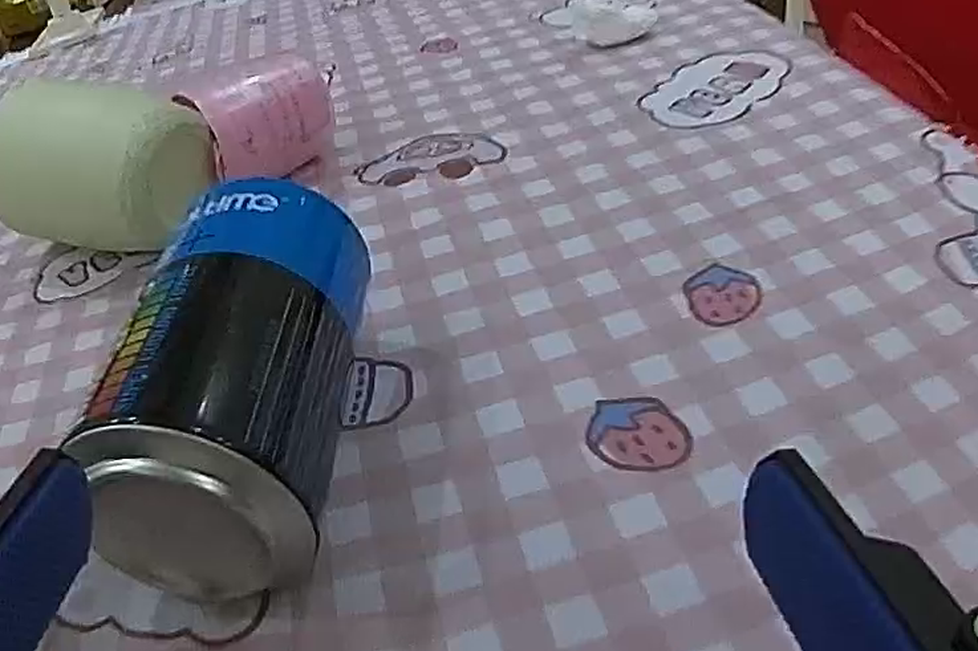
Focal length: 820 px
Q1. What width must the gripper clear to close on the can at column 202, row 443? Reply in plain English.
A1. The can at column 202, row 443 measures 5.7 centimetres across.

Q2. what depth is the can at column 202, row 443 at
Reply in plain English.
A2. The distance from the camera to the can at column 202, row 443 is 16.0 centimetres.

